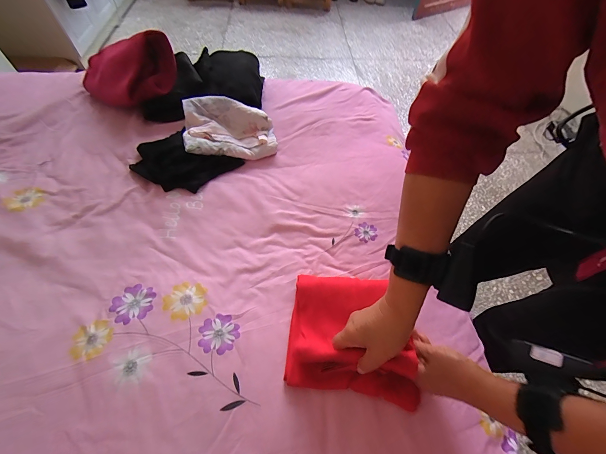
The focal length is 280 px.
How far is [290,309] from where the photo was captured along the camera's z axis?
18.86 inches

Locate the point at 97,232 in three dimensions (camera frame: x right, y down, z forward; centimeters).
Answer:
(-41.0, 1.0, 54.9)

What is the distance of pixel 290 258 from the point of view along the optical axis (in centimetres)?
54.3

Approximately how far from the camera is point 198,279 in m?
0.497

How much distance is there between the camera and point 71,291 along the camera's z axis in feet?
1.557

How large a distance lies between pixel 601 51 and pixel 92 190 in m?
0.761

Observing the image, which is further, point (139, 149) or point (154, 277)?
point (139, 149)

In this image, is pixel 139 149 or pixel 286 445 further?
pixel 139 149

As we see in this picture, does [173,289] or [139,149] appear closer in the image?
[173,289]

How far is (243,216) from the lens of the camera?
23.54 inches

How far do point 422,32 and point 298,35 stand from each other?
3.226ft

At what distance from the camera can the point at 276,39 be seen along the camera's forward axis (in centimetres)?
197.7

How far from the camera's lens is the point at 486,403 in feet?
1.023

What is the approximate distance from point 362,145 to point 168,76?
52.8 centimetres

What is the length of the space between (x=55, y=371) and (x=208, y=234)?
11.97 inches

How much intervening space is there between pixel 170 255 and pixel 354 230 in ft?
1.210

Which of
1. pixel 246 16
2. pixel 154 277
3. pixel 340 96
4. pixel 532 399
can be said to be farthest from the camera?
pixel 246 16

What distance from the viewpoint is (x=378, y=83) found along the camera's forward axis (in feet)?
5.934

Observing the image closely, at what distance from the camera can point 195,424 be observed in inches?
14.68

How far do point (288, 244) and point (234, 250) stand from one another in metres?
0.108

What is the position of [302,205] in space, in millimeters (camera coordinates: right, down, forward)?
(-2, -49, 617)

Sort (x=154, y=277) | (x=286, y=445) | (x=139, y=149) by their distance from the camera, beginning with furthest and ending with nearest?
(x=139, y=149), (x=154, y=277), (x=286, y=445)

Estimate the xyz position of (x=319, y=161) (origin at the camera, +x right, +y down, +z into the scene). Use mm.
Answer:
(40, -164, 690)
